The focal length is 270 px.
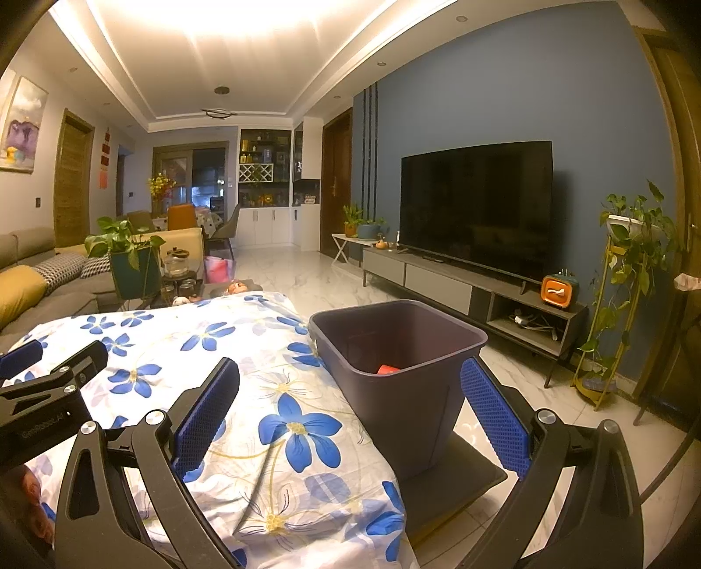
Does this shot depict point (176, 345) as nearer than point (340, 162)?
Yes

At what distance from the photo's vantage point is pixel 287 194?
4864 mm

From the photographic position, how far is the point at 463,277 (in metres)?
1.52

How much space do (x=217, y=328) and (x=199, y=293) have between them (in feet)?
2.31

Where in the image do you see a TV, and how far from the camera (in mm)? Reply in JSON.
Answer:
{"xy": [478, 206], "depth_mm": 1574}

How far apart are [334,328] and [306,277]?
252.0 centimetres

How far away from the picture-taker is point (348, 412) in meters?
0.28

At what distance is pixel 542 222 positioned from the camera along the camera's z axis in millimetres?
1177

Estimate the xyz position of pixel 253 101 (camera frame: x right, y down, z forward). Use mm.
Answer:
(-1561, -2985, 3434)

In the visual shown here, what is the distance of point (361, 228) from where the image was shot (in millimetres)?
2788

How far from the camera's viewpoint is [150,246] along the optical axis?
58.7 centimetres

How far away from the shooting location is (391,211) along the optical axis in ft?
9.04

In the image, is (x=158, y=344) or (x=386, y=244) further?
(x=386, y=244)

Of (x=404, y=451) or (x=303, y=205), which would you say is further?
(x=303, y=205)

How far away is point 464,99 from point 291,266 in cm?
272.9

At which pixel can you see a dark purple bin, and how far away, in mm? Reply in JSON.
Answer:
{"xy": [397, 350], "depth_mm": 505}

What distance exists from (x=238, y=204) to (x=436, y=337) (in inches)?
158.01

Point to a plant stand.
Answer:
(630,316)

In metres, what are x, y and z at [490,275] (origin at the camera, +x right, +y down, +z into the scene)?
(0.924, -0.074, 1.611)

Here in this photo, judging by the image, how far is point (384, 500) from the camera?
186mm
